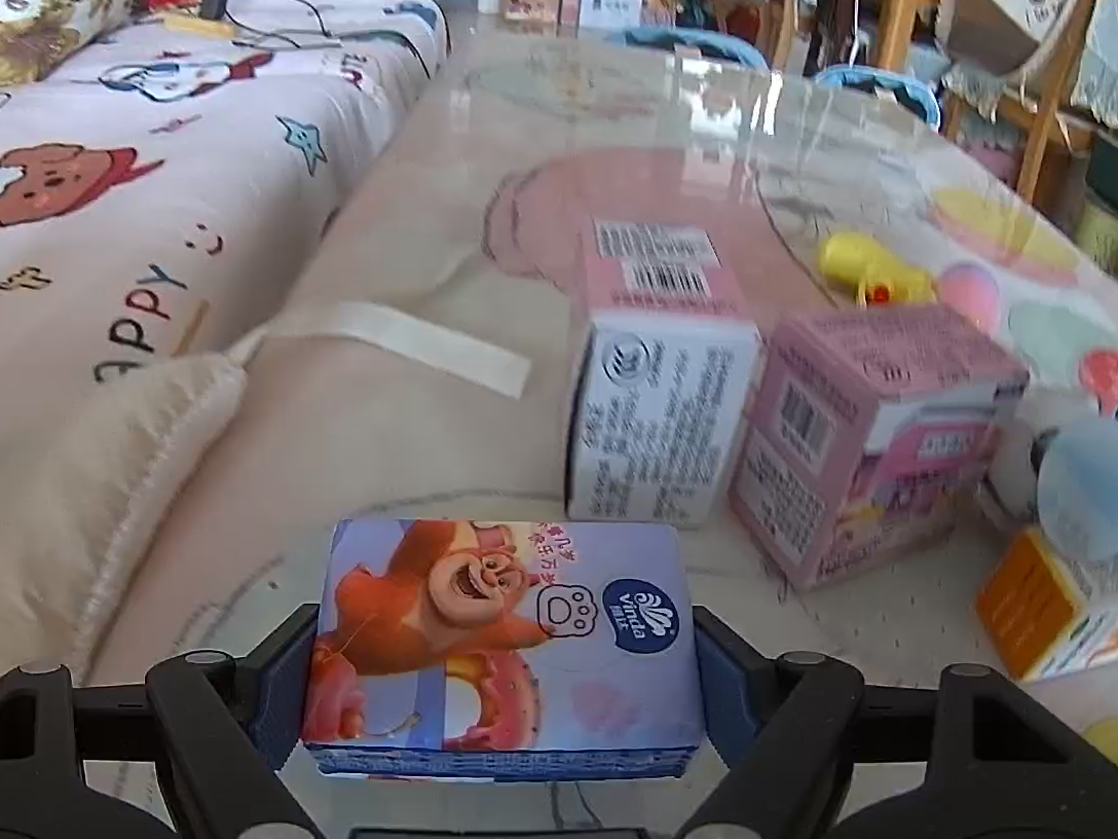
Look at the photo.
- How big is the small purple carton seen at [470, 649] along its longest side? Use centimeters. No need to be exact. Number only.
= 7
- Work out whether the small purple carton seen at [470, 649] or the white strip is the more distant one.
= white strip
